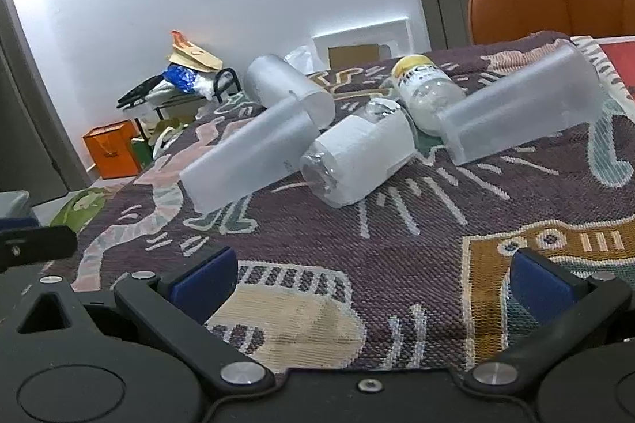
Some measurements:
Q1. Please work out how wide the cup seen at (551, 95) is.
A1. It measures about 6.7 centimeters.

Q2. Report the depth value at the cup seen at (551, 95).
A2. That's 37.8 centimeters.

